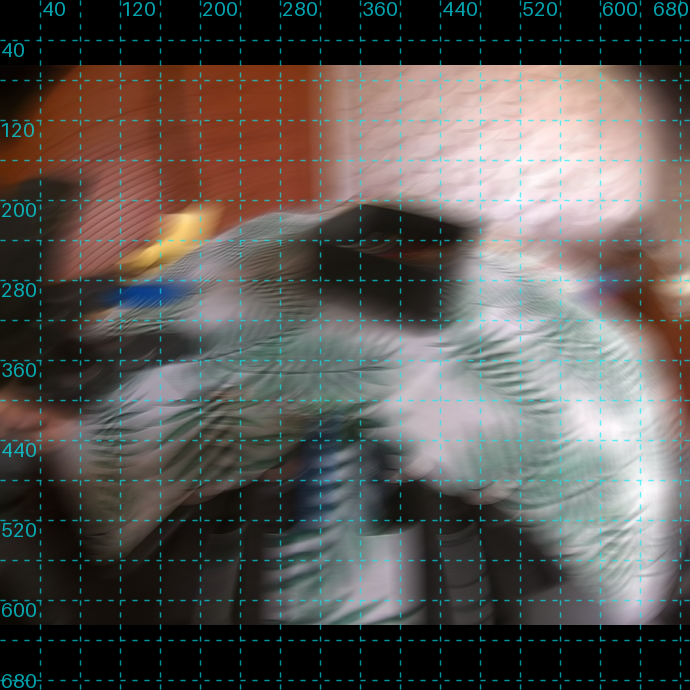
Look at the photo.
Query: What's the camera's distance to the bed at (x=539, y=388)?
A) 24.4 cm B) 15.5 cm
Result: B
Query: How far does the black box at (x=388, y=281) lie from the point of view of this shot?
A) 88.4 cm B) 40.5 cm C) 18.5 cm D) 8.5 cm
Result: C
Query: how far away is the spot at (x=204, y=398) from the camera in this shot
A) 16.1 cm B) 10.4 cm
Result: A
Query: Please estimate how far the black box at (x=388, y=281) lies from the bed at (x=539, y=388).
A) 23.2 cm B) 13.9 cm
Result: B
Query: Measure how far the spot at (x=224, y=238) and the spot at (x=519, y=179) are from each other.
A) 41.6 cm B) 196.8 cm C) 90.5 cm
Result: B
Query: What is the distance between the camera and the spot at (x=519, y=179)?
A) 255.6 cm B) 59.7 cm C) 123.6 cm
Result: C
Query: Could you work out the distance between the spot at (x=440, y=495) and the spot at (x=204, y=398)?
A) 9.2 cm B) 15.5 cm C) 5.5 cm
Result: B
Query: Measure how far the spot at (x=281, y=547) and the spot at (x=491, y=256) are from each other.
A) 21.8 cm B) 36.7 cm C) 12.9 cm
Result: B
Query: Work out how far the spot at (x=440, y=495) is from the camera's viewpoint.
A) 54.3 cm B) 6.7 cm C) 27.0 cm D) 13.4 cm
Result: B
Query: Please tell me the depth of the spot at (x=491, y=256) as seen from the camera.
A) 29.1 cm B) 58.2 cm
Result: A
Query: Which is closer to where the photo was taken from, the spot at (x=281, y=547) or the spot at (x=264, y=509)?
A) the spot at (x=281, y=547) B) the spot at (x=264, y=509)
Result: B
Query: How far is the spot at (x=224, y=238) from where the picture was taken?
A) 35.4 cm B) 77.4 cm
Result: A
